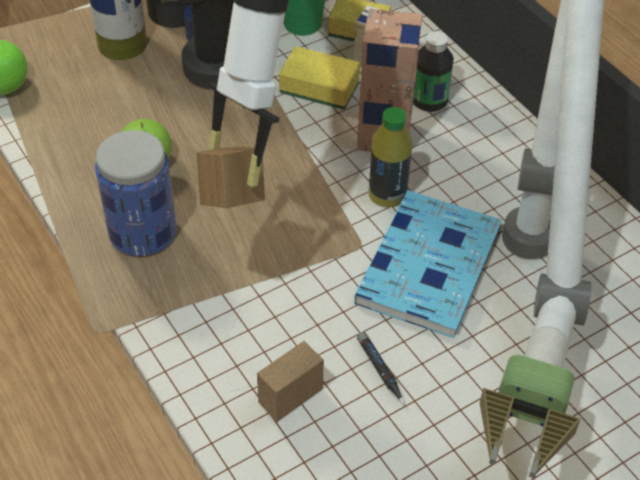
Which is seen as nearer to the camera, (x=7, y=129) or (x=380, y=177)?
(x=380, y=177)

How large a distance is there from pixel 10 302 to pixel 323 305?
4.338ft

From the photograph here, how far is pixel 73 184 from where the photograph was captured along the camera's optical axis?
1526 mm

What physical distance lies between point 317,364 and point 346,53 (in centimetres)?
61.7

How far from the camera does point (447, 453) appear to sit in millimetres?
1267

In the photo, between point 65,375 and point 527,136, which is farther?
point 65,375

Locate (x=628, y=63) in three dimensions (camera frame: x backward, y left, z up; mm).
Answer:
(-3082, -850, 486)

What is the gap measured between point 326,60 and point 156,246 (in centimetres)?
40.6

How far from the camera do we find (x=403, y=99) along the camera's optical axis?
4.895ft

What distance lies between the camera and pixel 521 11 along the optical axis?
1556 millimetres

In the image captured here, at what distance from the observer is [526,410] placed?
116.8cm

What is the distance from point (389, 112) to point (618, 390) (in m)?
0.441

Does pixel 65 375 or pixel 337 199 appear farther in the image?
pixel 65 375

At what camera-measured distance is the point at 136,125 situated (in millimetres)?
1508

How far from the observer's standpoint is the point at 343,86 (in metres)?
1.606

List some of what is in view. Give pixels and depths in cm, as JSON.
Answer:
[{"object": "jar", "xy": [136, 192], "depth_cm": 135.0}, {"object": "box", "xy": [387, 69], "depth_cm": 145.7}]

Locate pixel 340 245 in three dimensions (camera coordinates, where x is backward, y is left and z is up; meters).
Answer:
(-1.463, -0.027, -0.007)

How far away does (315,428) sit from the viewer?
1.286 metres
